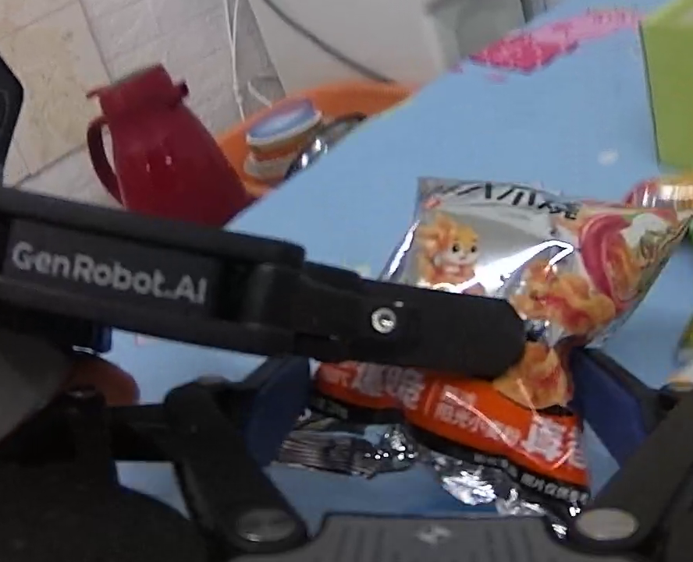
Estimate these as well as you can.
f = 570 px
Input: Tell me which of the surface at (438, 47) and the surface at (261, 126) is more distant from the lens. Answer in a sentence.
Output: The farther one is the surface at (261, 126).
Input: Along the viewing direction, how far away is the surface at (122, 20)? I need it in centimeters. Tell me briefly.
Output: 89.6 centimetres, roughly.
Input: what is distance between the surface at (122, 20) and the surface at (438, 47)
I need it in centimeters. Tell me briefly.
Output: Roughly 56.9 centimetres in a straight line.
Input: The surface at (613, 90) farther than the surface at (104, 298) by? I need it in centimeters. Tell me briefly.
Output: Roughly 30.7 centimetres.
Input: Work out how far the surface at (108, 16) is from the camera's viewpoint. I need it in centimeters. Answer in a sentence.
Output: That's 87.6 centimetres.
